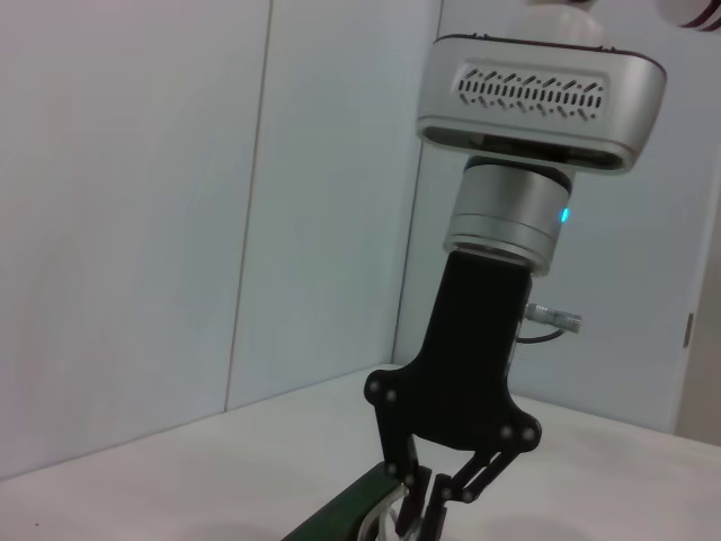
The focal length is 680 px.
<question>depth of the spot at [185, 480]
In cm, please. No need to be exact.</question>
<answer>About 55 cm.</answer>
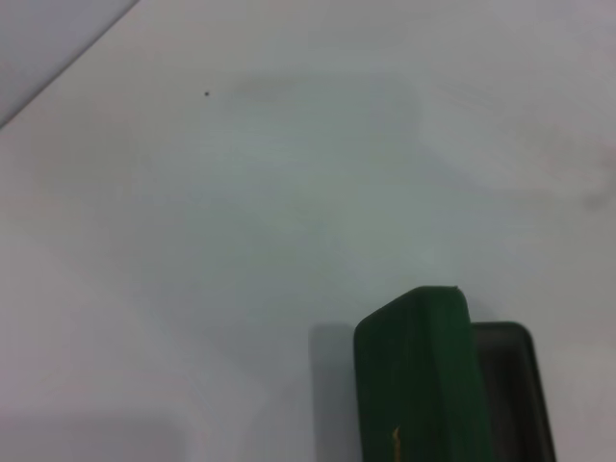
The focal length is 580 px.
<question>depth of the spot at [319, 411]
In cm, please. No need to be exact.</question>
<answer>About 26 cm.</answer>
